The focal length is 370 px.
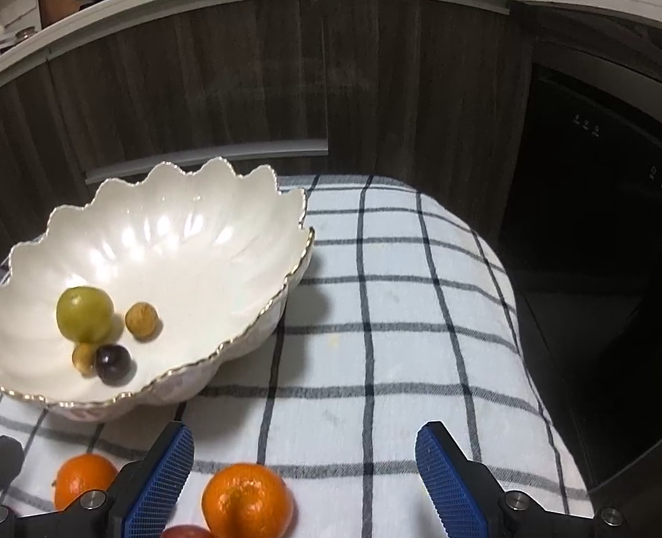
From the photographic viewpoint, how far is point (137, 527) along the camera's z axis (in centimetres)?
5.8

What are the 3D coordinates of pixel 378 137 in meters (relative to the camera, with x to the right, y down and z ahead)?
(0.097, -0.267, 0.699)

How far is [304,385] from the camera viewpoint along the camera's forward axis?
217mm

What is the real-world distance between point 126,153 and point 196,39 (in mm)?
297

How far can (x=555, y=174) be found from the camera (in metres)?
0.538

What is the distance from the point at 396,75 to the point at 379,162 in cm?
19.0

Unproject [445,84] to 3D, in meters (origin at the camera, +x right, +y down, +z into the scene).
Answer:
(0.223, -0.361, 0.620)

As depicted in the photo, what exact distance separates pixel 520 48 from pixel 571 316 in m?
0.508

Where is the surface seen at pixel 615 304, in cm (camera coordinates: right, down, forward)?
(40.2, 3.0, 39.9)

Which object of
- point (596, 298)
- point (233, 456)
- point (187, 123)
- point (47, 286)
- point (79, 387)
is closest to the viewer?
point (233, 456)

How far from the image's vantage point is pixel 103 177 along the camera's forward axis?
0.714 metres

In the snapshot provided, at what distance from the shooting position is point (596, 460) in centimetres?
38.3

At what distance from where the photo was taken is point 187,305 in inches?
10.65

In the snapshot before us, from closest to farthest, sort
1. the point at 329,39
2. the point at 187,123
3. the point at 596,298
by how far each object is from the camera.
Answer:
1. the point at 596,298
2. the point at 329,39
3. the point at 187,123

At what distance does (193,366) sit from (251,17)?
2.094ft

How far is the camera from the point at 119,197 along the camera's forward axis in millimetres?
328

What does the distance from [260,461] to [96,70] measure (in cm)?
78.5

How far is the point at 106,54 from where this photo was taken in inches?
21.31

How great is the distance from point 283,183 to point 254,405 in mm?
284

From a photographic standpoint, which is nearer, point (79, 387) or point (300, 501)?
point (300, 501)

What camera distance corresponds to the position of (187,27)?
0.536 m

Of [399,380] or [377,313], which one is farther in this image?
[377,313]

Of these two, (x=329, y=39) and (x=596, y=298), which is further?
(x=329, y=39)
